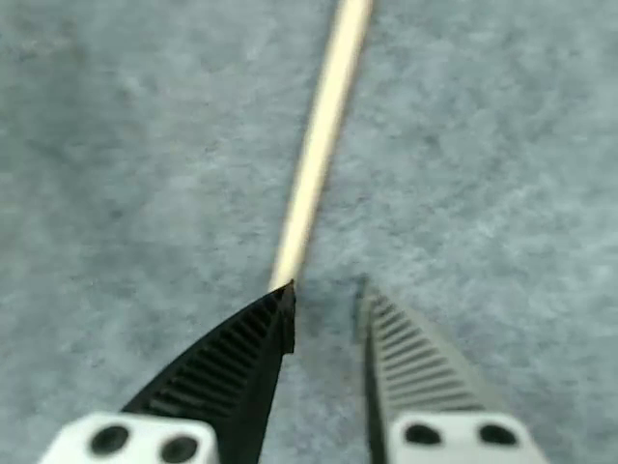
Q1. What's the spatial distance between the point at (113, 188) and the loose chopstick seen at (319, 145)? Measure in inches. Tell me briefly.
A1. Close to 2.2 inches.

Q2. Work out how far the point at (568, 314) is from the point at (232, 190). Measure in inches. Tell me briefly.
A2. 3.4 inches

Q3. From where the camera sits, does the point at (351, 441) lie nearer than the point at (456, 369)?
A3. no

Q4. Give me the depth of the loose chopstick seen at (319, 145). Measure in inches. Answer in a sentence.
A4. Its depth is about 3.9 inches.

